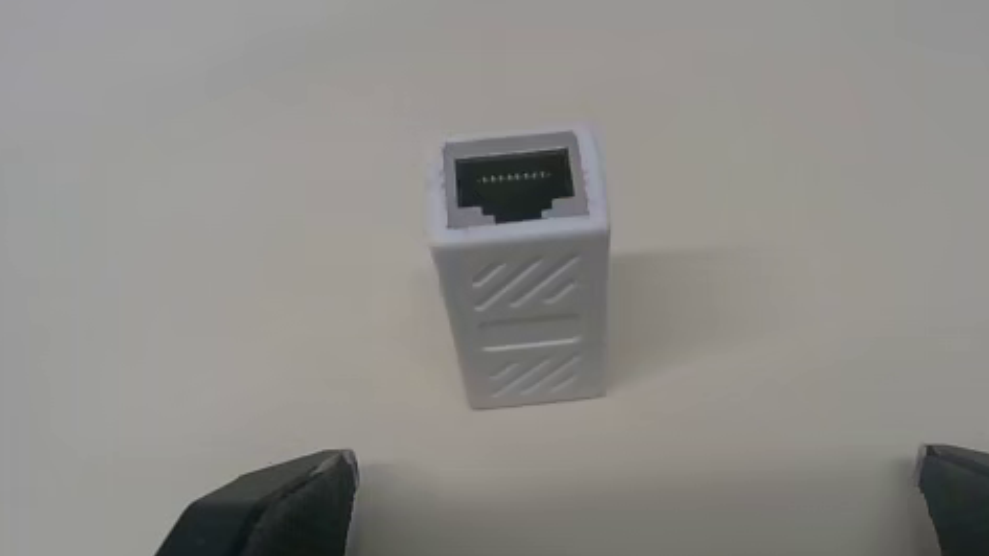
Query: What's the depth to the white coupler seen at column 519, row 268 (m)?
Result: 0.091 m
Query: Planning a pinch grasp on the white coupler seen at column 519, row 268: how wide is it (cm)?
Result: 1.8 cm
